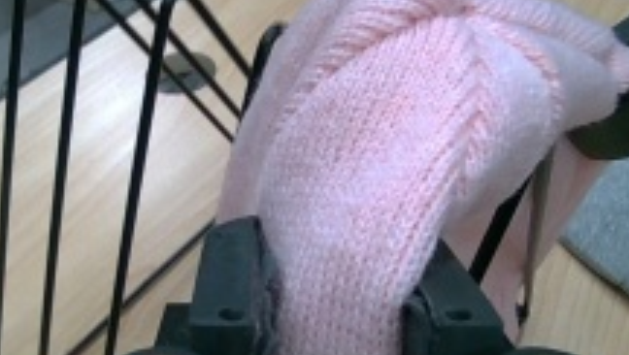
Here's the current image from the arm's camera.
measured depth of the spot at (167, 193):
358 mm
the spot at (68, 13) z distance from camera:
1636 mm
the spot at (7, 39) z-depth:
1542 mm
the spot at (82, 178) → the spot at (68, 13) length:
1432 mm
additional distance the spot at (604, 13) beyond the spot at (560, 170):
294 mm
